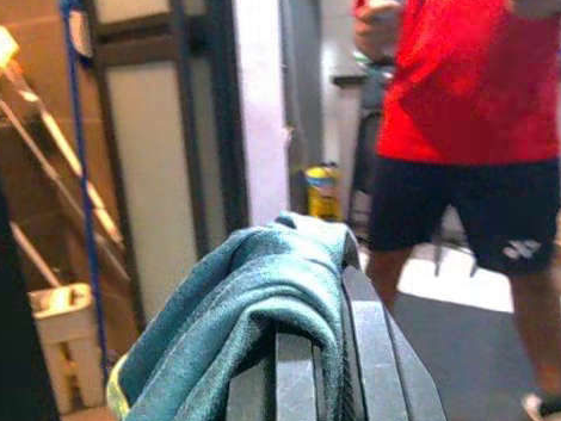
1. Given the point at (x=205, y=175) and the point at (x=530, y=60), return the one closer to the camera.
point at (x=530, y=60)
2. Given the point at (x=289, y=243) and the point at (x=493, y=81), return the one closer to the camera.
point at (x=289, y=243)
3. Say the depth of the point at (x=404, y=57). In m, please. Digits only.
1.023
